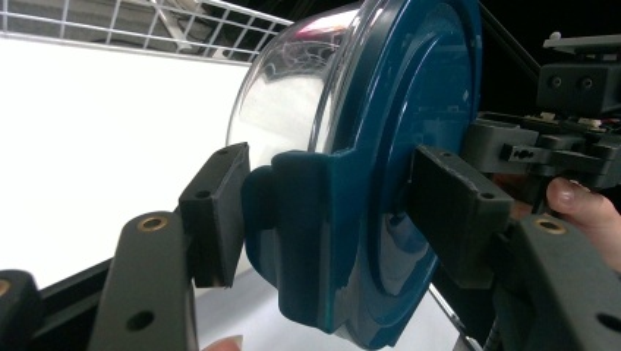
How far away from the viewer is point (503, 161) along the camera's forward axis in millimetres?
168

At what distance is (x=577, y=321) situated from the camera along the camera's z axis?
0.164 feet

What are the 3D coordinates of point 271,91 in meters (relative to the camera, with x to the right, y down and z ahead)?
(-0.017, -0.037, 0.138)

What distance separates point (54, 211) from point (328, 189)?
32.6cm

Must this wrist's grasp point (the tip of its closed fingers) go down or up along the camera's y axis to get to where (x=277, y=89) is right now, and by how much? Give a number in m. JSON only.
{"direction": "up", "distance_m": 0.031}

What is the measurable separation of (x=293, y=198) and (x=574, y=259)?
0.063 meters

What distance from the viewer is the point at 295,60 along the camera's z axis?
13.1 cm

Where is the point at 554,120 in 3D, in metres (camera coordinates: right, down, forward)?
(0.173, -0.039, 0.224)

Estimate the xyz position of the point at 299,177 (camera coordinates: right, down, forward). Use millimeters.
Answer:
(-3, 0, 84)

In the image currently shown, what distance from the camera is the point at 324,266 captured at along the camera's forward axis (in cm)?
8.9

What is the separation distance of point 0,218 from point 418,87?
34.7 cm

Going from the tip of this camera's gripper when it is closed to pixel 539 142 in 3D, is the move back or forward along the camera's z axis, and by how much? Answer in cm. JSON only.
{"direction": "forward", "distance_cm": 6.5}

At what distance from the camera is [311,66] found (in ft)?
0.385

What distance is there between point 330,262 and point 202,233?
0.035 meters

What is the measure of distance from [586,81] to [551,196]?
0.082 meters

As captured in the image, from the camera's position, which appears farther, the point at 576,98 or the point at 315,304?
the point at 576,98

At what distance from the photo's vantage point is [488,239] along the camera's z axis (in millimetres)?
79

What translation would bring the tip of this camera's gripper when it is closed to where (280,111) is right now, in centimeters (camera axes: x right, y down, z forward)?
(-1.7, -2.1, 1.8)

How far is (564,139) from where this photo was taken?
174 mm

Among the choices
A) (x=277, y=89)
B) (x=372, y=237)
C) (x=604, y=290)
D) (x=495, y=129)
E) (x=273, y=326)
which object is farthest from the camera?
(x=273, y=326)

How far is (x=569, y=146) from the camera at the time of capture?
18.0cm

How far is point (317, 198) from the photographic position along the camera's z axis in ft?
0.277

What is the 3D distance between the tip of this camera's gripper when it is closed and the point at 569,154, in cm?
14.5

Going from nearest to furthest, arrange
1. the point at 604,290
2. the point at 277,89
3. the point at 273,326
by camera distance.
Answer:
the point at 604,290 → the point at 277,89 → the point at 273,326

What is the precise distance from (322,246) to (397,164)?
37 mm

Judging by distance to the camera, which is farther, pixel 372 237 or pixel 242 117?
pixel 242 117

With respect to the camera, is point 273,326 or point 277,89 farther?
point 273,326
